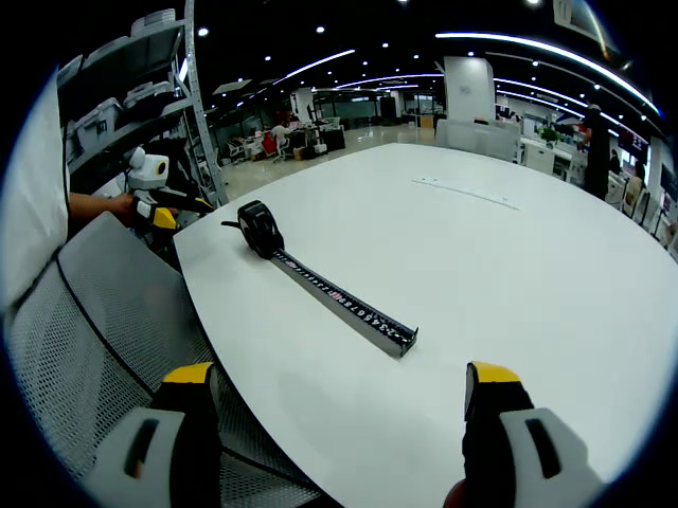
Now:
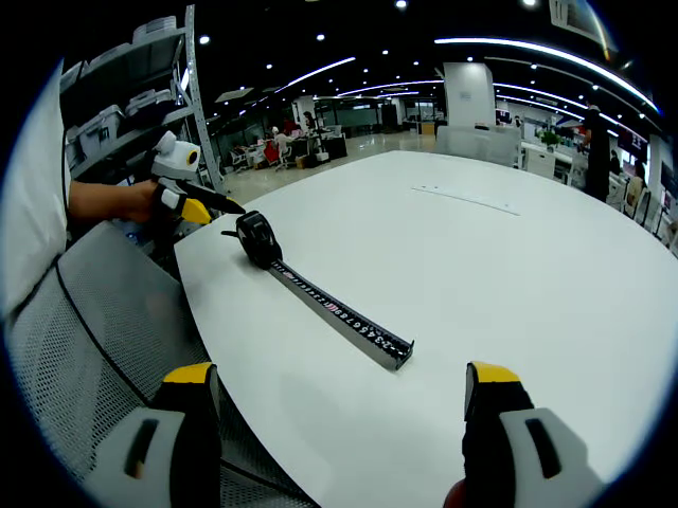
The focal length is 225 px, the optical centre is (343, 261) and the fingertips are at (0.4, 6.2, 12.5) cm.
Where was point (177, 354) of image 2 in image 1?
[179, 345]
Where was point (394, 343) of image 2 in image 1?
[398, 330]
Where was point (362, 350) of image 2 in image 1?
[367, 338]
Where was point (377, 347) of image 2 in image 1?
[382, 335]
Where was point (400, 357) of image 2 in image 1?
[405, 344]
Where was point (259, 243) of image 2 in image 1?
[261, 233]
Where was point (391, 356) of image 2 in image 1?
[396, 343]
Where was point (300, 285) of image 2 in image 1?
[303, 274]
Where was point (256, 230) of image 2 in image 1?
[259, 219]
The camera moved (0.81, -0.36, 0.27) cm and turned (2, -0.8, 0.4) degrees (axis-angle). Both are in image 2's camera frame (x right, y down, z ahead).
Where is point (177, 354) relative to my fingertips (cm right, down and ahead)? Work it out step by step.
In image 1: (179, 345)
Lens distortion: too large to triangulate
Depth: about 20.4 cm
Right of the camera: about -20.5 cm
Down from the camera: about 11.5 cm
Offset = (right, down, depth) - fingertips = (-20.5, 11.5, 20.4) - (0.4, 6.2, 12.5) = (-20.9, 5.3, 7.9) cm
Between the fingers? no
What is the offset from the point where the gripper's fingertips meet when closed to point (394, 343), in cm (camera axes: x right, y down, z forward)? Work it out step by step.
In image 1: (398, 330)
Lens distortion: small
Corrected for the turn = (398, 330) rotated by (-2, 0.8, -0.4) degrees = (403, 339)
Shift in x = 403 - 394 = 9 px, too small to triangulate
Depth: about 19.7 cm
Right of the camera: about 4.8 cm
Down from the camera: about 7.7 cm
Offset = (right, down, depth) - fingertips = (4.8, 7.7, 19.7) - (0.4, 6.2, 12.5) = (4.4, 1.5, 7.2) cm
Between the fingers? no
